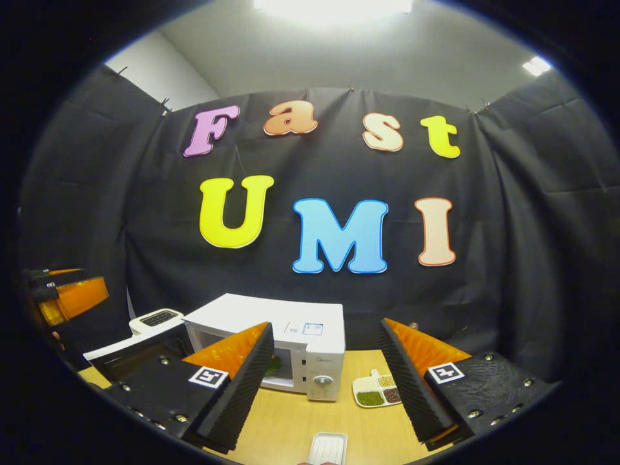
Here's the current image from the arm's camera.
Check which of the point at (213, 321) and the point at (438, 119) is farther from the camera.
the point at (438, 119)
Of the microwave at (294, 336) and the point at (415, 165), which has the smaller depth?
the microwave at (294, 336)
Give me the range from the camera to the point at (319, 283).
approx. 714 millimetres
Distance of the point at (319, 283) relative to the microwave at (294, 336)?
approx. 322 millimetres
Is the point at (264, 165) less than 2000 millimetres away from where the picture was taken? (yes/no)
yes
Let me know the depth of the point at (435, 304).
approx. 655 millimetres
